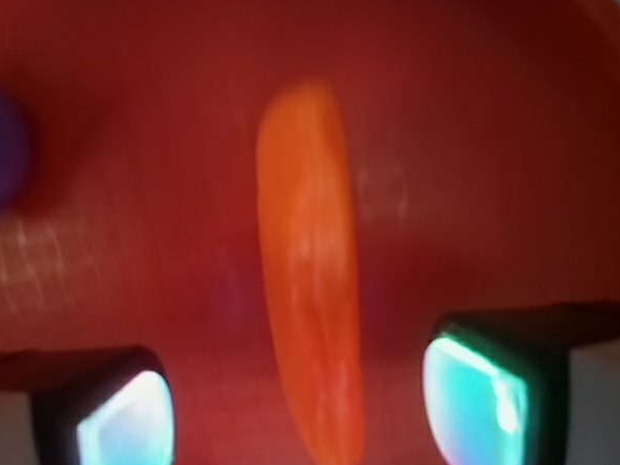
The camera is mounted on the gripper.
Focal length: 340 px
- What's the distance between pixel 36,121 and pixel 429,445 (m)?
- 0.132m
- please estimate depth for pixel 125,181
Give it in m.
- 0.079m
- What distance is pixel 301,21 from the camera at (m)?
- 0.076m
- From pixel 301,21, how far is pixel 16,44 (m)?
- 0.068m
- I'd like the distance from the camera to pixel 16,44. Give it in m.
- 0.073m
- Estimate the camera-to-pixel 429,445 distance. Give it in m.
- 0.092m
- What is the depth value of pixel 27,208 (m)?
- 0.079m
